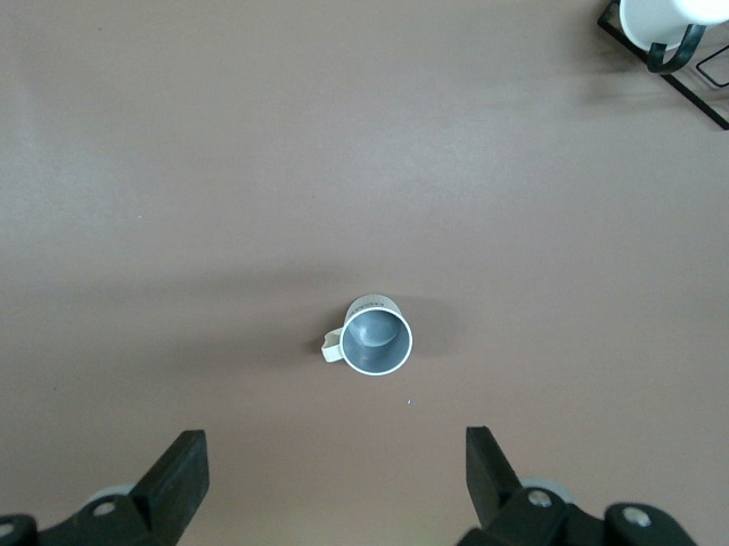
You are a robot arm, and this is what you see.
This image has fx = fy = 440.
Prompt: What's the depth to point <465, 34>? Report lengths in centimetres. No need to be exact. Tell me briefly.
Response: It's 54 centimeters away.

Prompt: Depth to the cup at <374, 337>, please. Report lengths in centimetres. No need to be exact. Tell me briefly.
Response: It's about 60 centimeters away.

